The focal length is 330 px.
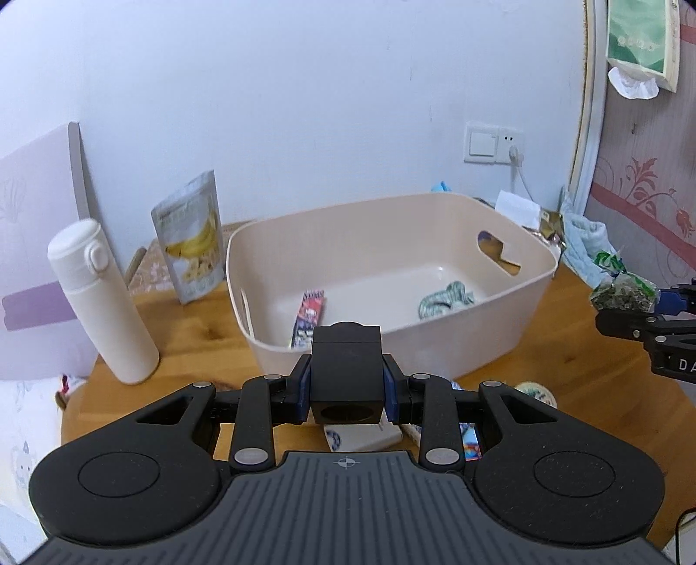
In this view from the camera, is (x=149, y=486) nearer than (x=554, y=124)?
Yes

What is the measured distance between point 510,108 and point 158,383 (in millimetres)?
827

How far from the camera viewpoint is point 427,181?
66.0 centimetres

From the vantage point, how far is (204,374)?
1.041ft

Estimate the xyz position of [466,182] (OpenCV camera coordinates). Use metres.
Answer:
(0.274, -0.234, 0.682)

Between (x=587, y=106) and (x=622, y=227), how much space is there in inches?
13.33

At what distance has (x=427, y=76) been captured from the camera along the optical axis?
0.53 metres

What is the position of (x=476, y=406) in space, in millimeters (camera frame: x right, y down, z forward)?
(41, 38, 91)

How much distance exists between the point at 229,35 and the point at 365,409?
591mm

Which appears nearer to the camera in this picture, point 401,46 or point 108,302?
point 108,302

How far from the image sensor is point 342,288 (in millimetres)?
420

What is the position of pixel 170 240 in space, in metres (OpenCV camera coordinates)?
(-0.219, -0.055, 0.359)

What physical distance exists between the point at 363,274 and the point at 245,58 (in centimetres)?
42.5

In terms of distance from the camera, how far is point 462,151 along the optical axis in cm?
63.5

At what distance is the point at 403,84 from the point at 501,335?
19.63 inches

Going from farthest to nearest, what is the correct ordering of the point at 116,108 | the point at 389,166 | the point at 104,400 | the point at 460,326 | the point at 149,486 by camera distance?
1. the point at 389,166
2. the point at 116,108
3. the point at 104,400
4. the point at 460,326
5. the point at 149,486

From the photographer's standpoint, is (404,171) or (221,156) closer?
(221,156)

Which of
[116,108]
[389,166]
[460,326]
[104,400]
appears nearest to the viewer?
[460,326]

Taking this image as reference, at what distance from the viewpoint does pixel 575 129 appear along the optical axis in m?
0.65

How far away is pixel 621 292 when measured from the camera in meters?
0.16

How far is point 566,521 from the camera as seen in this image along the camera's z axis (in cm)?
3.5

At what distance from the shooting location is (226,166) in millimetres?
546

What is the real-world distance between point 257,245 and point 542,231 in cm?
40.6
